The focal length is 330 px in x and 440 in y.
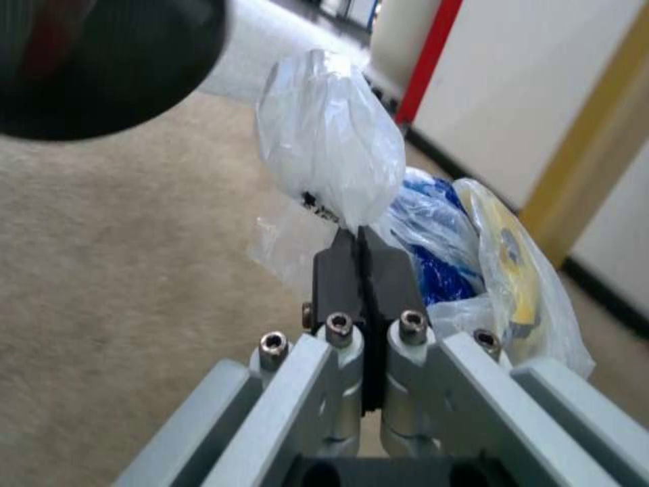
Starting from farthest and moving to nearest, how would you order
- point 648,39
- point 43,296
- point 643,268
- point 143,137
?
point 643,268 → point 143,137 → point 648,39 → point 43,296

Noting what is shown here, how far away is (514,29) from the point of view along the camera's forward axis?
922mm

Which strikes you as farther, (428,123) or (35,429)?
(428,123)

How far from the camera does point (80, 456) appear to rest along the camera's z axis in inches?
6.53

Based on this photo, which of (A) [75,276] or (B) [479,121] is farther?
(B) [479,121]

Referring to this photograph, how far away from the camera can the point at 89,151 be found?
332 millimetres

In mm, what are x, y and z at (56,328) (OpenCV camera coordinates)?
(-167, 40, 202)

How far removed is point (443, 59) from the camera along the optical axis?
1080 mm

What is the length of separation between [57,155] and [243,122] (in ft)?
1.075

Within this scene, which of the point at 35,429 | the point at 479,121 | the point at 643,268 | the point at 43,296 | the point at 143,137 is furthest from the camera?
the point at 479,121

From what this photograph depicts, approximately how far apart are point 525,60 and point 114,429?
109.7 centimetres

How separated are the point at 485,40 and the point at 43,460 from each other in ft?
3.823

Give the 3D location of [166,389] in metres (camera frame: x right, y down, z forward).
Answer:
(-0.099, 0.069, 0.205)

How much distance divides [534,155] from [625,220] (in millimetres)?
237

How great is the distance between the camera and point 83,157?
32.0 cm

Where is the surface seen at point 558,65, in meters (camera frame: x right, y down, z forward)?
(0.619, -0.352, 0.852)

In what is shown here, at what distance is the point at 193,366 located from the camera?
223 millimetres

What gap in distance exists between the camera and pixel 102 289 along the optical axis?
233 millimetres

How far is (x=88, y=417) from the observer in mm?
178

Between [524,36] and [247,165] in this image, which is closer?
[247,165]

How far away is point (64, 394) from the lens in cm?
18.1

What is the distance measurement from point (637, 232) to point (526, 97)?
0.369m

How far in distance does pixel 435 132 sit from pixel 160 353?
3.501 ft
